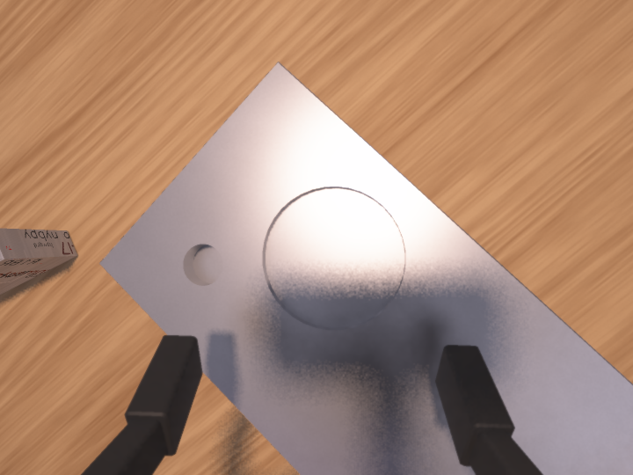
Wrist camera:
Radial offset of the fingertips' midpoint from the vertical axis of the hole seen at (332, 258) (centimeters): 2.7
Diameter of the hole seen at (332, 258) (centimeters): 4.9
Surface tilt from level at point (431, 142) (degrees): 0
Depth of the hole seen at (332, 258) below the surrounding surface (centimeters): 0.4
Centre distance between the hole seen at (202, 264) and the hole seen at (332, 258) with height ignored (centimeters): 4.6
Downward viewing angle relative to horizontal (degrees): 82
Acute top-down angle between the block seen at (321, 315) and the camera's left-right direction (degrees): 44
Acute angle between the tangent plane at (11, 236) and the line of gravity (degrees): 0
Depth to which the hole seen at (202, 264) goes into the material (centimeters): 0.8
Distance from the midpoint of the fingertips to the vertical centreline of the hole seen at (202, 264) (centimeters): 5.1
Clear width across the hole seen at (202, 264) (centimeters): 1.5
